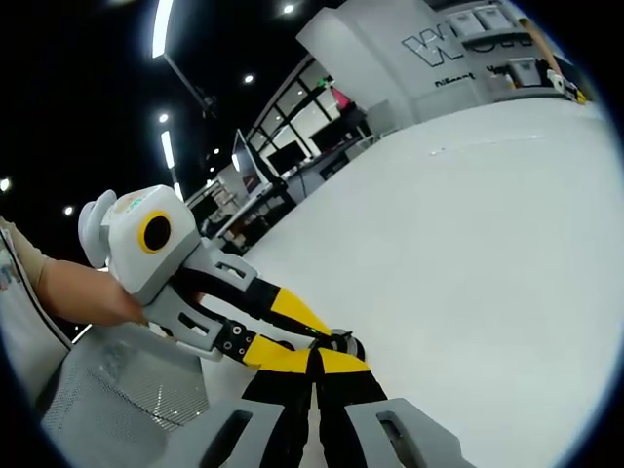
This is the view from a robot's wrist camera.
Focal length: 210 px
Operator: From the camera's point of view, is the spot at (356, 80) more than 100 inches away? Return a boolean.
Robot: False
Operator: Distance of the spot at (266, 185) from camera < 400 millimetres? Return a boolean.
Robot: False
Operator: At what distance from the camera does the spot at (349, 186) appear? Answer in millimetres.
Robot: 519 millimetres
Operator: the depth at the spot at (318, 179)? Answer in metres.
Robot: 2.013 metres
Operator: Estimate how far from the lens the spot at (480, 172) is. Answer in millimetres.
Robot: 210 millimetres
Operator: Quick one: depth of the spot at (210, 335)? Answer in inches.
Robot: 4.5 inches
